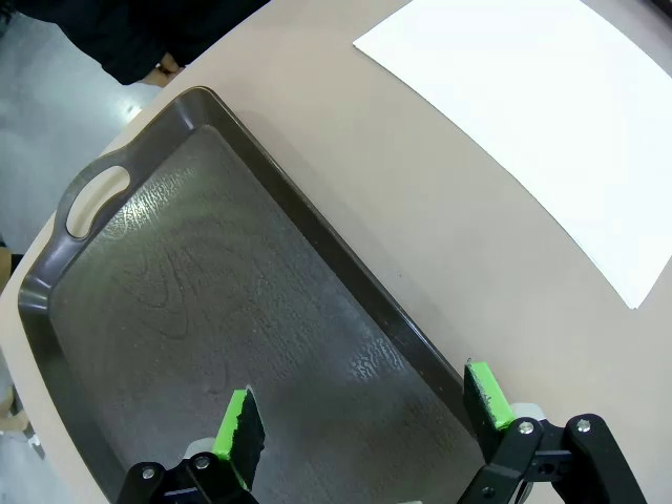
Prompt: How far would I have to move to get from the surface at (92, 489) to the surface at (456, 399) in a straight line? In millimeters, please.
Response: 335

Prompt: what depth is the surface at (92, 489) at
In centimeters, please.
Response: 25.8

